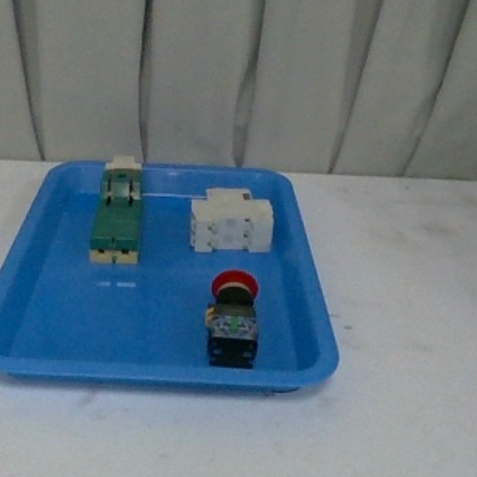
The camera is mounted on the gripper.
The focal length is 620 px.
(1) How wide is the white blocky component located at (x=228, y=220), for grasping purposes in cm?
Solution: 7.8 cm
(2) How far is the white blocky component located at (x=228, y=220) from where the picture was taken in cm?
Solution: 58.2 cm
